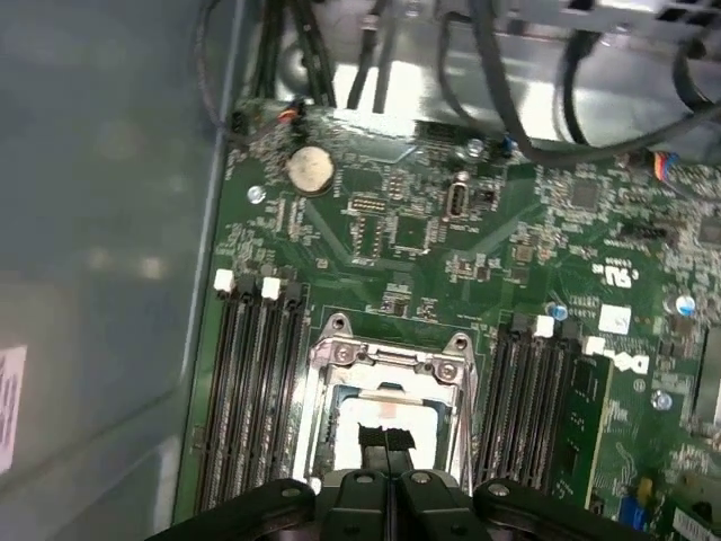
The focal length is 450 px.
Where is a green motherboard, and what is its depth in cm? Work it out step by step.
Pixel: (417, 230)
Opposite edges: (204, 312), (708, 331)
Size in the image = sqrt((708 - 204)^2 + (331 - 312)^2) = 504 px
Physical size ≈ 23.0 cm
Distance = focal length * physical size / size in the image = 450 * 23.0 / 504 = 20.5 cm
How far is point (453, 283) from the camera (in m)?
0.20
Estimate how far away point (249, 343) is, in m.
0.20
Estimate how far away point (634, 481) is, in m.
0.20
